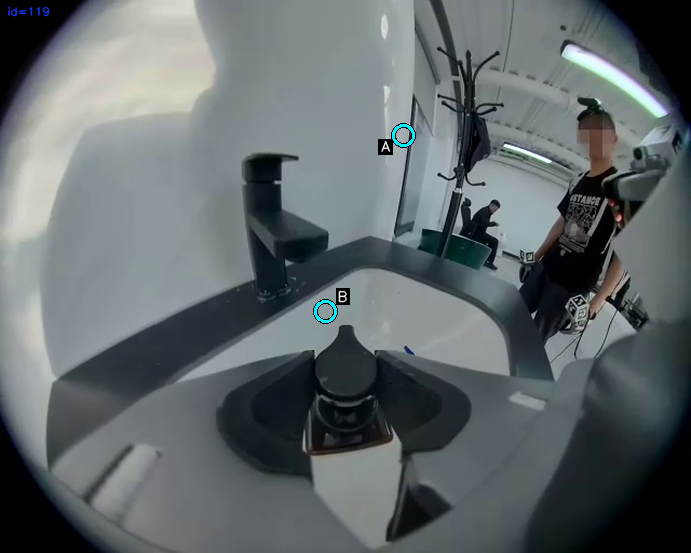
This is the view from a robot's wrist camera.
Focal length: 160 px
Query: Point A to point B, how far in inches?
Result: 28.7
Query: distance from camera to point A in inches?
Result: 20.5
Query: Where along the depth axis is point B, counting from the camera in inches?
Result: 10.1
